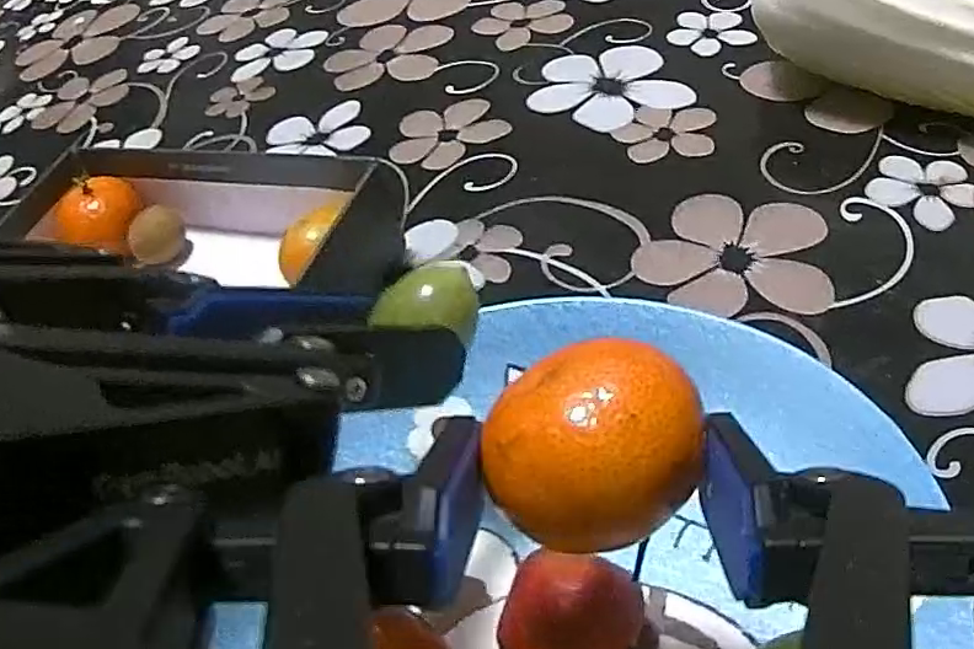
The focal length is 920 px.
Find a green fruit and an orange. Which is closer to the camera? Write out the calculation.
Green fruit: at (432, 298), depth ≈ 21.8 cm
Orange: at (595, 443), depth ≈ 12.5 cm
Compare the depths: 12.5 < 21.8
Answer: orange
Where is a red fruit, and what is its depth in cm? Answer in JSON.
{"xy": [574, 615], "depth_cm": 19.3}
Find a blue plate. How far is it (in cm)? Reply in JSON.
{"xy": [801, 414], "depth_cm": 23.9}
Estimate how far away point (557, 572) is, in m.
0.200
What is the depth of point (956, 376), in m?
0.272
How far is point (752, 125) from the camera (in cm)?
38.9
